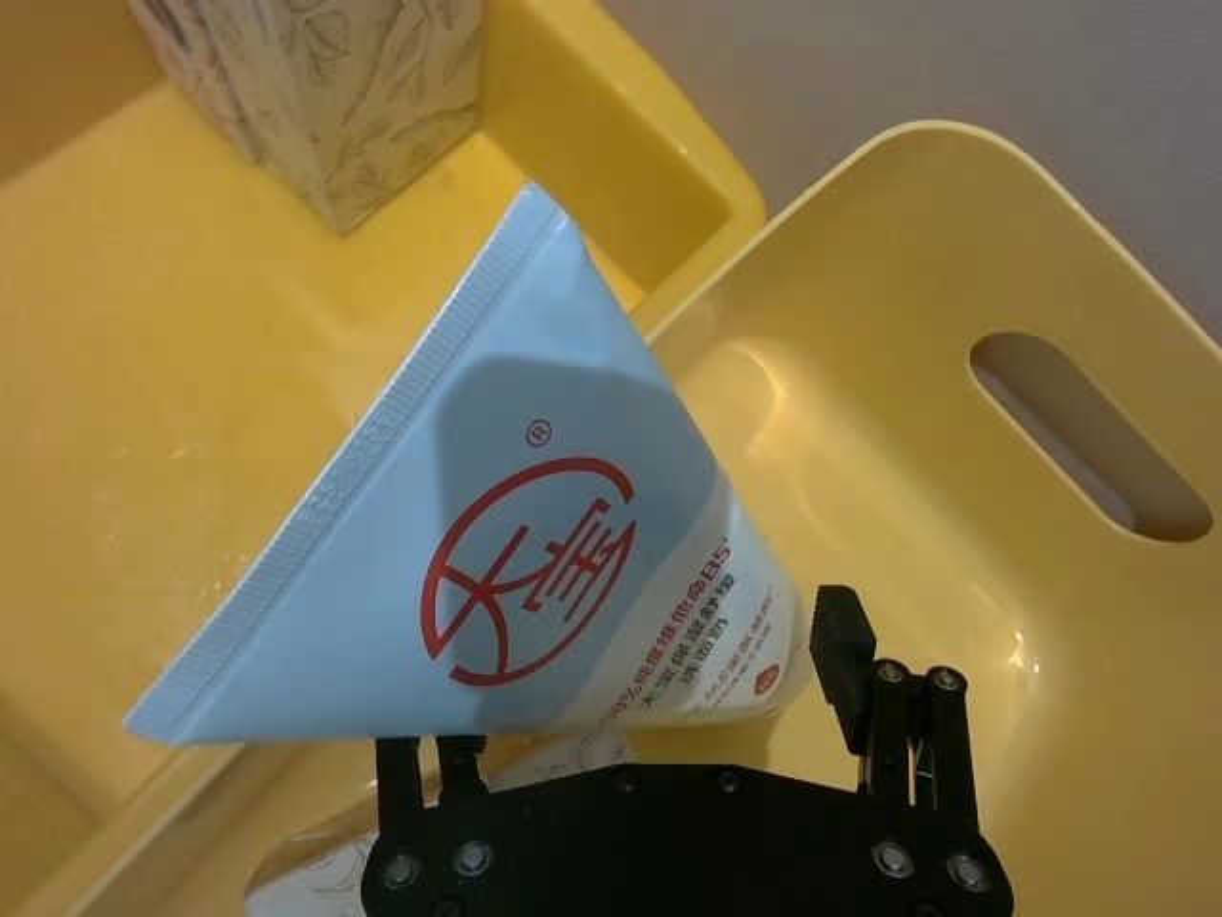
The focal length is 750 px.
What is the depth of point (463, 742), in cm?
13.5
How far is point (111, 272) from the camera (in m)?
0.222
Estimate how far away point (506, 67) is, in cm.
21.9
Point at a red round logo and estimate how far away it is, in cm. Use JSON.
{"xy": [537, 574], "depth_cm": 11.6}
